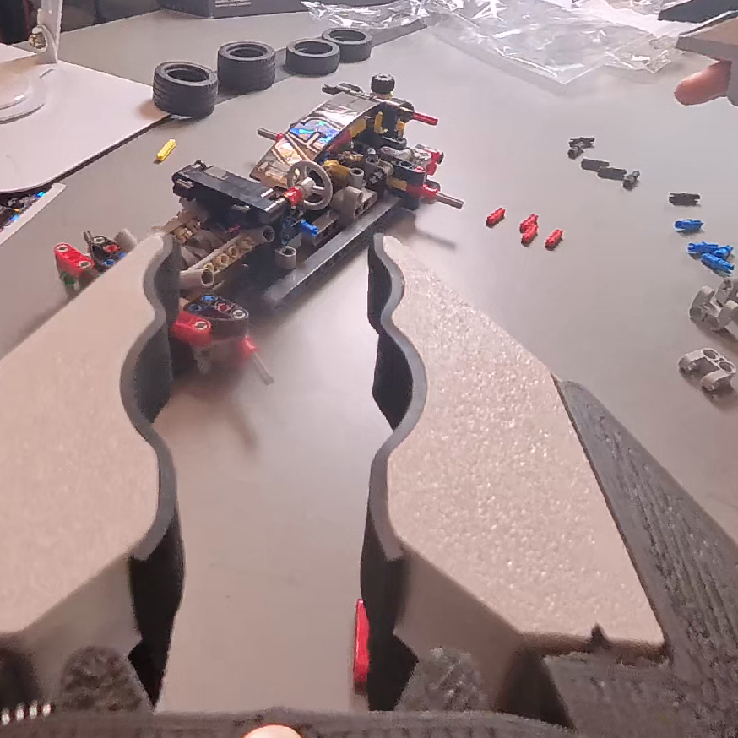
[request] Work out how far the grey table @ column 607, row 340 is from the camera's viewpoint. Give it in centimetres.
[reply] 32.2 centimetres.
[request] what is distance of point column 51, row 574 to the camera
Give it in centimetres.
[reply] 6.7 centimetres.
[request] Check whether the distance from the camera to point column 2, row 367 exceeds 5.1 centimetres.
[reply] Yes.
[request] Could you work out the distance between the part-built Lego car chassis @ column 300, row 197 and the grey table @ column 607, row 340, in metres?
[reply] 0.151 metres.
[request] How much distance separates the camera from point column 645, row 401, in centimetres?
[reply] 29.7 centimetres.
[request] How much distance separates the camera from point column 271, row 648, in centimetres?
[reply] 20.3 centimetres.
